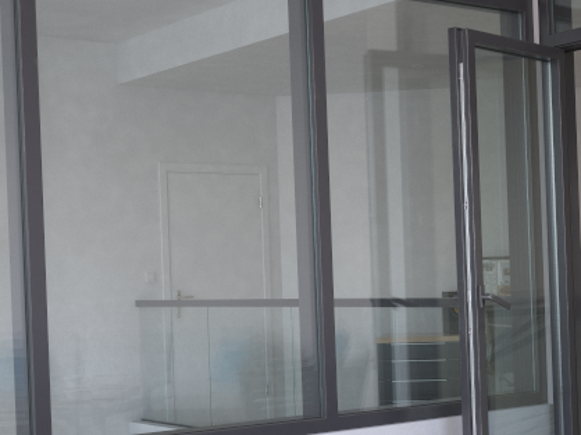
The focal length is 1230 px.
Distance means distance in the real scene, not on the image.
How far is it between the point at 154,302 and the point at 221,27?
3.62 ft

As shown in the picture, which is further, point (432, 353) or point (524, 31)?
point (524, 31)

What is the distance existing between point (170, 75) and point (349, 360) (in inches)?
54.1

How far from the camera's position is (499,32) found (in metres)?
5.72

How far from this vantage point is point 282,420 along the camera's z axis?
16.0 feet

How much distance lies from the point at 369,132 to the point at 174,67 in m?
0.94

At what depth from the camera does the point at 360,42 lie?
5.25 meters

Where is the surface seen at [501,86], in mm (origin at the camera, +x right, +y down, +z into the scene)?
(919, -570, 5361)

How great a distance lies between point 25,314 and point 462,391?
1840 mm

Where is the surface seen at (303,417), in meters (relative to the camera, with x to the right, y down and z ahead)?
(0.05, 0.81, 4.95)

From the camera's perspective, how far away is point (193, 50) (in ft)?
15.7

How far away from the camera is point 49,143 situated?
4.42m

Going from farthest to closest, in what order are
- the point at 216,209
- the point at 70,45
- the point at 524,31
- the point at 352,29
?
the point at 524,31 → the point at 352,29 → the point at 216,209 → the point at 70,45

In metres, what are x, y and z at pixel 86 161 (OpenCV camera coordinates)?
(-0.72, -0.20, 4.50)

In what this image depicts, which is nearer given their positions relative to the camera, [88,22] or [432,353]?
[88,22]

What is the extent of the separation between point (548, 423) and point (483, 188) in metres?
1.13

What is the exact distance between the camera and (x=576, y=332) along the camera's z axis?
18.8 feet

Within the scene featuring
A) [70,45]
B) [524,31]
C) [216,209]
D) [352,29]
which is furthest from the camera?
[524,31]

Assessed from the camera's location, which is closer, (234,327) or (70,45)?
(70,45)

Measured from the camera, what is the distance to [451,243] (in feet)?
17.9

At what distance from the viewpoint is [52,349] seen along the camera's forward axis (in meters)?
4.37

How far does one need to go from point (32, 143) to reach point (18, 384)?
0.83 m

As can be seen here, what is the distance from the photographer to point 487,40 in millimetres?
5229
